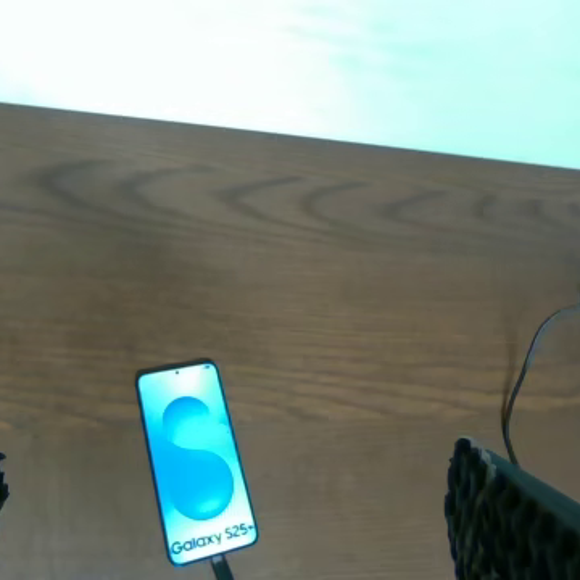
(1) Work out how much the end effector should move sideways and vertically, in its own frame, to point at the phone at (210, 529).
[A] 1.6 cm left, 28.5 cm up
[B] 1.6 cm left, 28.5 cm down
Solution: B
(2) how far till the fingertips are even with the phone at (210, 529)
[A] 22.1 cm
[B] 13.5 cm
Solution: A
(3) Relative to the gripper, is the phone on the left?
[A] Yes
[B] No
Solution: A
